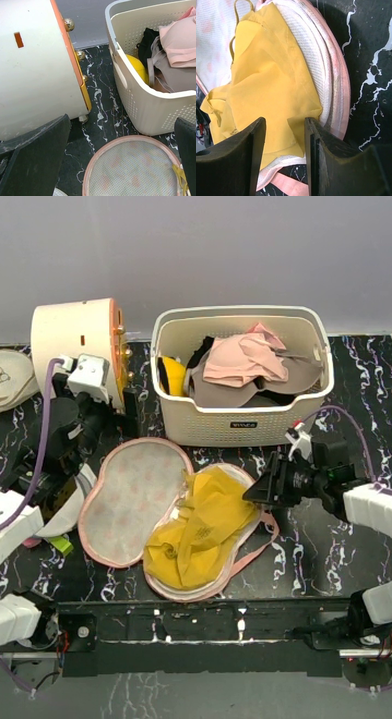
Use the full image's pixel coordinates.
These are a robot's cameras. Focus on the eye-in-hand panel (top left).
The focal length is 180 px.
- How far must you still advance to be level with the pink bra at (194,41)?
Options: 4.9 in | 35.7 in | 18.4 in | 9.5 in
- 9.5 in
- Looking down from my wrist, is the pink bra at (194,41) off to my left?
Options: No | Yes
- No
